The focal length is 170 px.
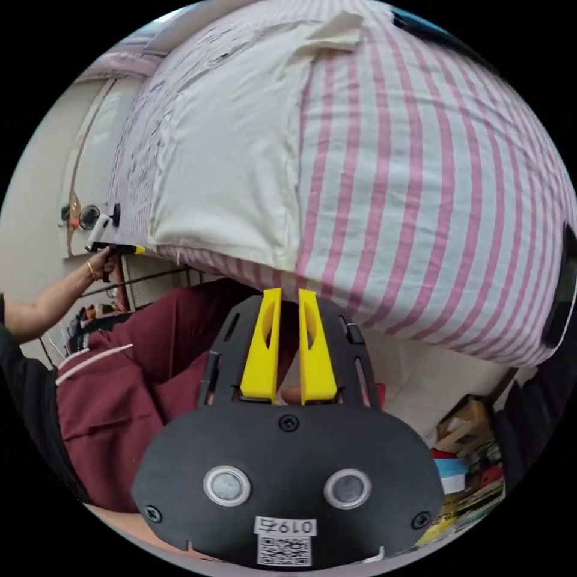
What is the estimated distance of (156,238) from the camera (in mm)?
414

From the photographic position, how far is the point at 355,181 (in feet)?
0.518

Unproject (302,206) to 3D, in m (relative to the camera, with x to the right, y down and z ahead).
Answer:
(0.015, -0.108, 0.196)

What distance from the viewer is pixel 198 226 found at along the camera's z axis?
29.1cm

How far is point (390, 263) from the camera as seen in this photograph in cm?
16.4

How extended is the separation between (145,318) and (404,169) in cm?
57.3

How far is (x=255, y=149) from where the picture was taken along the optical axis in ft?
0.654

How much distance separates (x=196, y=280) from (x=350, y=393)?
1652 millimetres

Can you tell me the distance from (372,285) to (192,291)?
50.9cm

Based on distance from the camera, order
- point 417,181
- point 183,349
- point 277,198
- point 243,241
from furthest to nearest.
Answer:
point 183,349 → point 243,241 → point 277,198 → point 417,181

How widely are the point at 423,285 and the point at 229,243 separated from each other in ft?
0.901

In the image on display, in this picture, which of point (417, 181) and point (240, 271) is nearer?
point (417, 181)

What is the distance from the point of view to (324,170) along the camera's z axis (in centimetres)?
17.1

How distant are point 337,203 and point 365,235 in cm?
5.0

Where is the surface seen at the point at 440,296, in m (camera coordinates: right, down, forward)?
(0.169, 0.004, 0.144)

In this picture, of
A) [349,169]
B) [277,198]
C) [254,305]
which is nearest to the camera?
[254,305]

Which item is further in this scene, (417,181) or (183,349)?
(183,349)

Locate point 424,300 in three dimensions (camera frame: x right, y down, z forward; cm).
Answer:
(15.2, 0.9, 15.6)

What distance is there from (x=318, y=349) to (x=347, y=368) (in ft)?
0.053

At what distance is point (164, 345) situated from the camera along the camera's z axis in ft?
1.119

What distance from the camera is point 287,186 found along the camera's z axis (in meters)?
0.189

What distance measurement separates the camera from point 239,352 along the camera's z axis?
72 millimetres

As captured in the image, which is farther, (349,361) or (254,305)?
(254,305)
